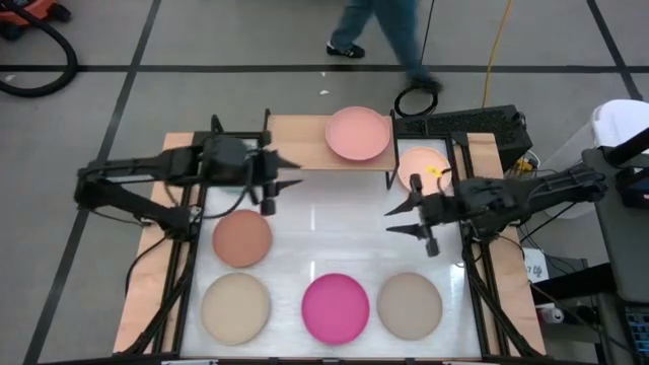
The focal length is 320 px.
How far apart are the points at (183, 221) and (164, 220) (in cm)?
5.2
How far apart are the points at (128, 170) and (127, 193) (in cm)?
18.0
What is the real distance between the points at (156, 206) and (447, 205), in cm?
72.3
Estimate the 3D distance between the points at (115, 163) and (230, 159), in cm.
25.6
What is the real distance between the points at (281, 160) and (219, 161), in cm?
17.3
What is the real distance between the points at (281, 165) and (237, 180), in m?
0.113
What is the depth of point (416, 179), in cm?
70.8
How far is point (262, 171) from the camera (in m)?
0.629
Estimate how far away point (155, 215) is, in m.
0.843
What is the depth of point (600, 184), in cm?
72.4
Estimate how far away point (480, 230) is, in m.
0.909
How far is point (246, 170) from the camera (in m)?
0.662
